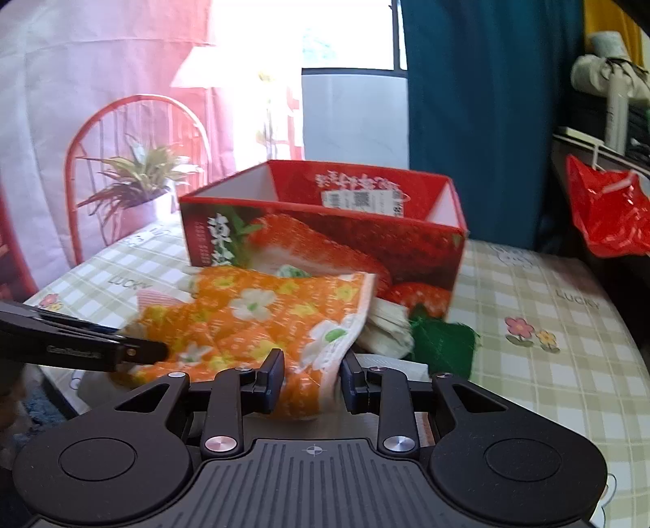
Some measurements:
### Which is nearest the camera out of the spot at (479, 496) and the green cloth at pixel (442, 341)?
spot at (479, 496)

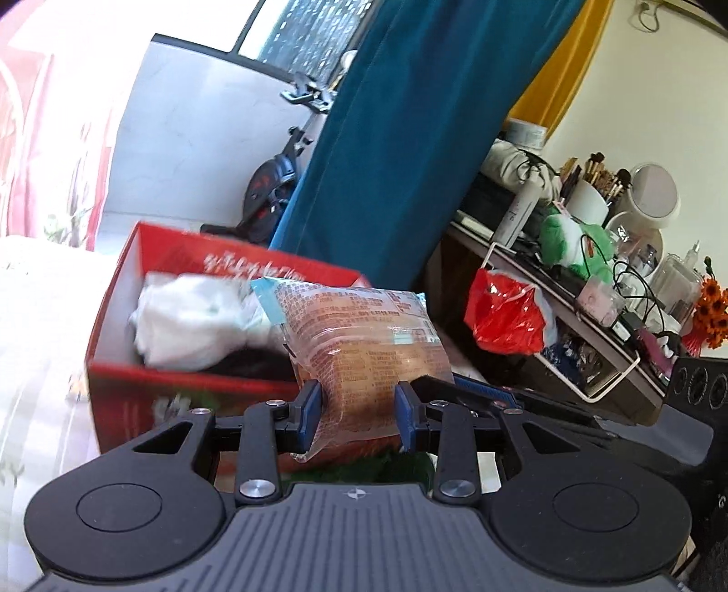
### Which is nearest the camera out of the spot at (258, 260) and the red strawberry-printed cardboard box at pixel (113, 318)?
red strawberry-printed cardboard box at pixel (113, 318)

